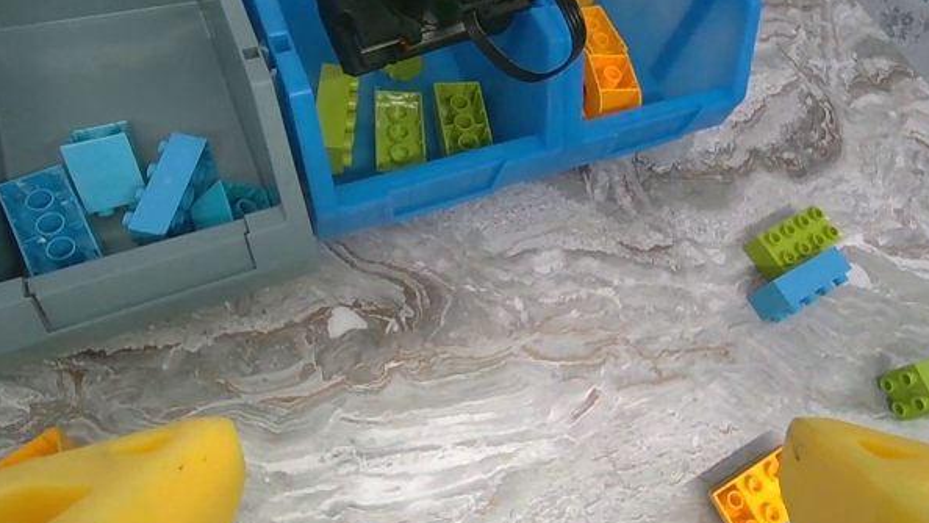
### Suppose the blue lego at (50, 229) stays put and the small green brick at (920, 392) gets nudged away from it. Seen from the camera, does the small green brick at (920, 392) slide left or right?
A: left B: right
B: right

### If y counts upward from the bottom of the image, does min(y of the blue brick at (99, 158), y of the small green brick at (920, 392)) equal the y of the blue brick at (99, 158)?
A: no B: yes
A: no

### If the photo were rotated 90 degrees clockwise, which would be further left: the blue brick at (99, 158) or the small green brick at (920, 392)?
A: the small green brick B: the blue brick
A: the small green brick

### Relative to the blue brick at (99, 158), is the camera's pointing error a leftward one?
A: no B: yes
A: no

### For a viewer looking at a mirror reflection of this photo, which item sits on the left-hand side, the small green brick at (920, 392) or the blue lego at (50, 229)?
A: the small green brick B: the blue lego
A: the small green brick

